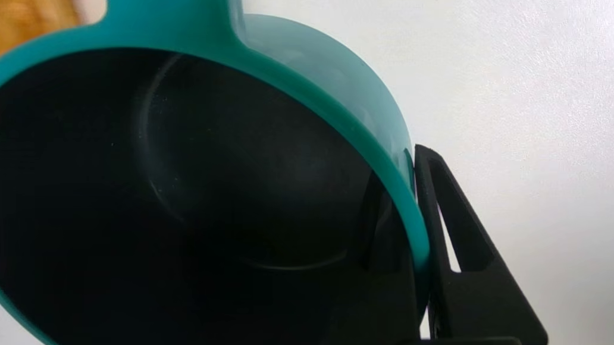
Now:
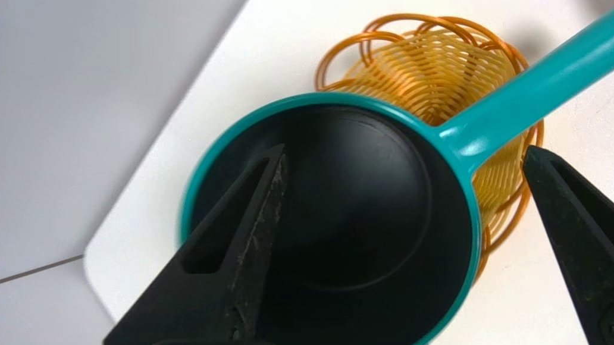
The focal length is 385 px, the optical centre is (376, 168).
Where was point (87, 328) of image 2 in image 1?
out of view
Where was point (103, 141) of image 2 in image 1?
out of view
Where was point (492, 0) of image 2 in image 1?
out of view
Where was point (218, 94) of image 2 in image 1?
out of view
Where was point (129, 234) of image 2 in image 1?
out of view
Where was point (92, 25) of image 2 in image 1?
out of view
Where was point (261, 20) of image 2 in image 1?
out of view
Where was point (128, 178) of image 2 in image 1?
out of view
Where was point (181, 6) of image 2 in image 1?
out of view
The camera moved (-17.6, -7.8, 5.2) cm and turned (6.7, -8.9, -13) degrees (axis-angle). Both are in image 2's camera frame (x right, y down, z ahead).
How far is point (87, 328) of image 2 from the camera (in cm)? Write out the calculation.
In image 1: out of view, so can't triangulate
Depth ≈ 34.3 cm
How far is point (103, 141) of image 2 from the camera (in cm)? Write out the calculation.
In image 1: out of view, so can't triangulate
Depth ≈ 28.2 cm
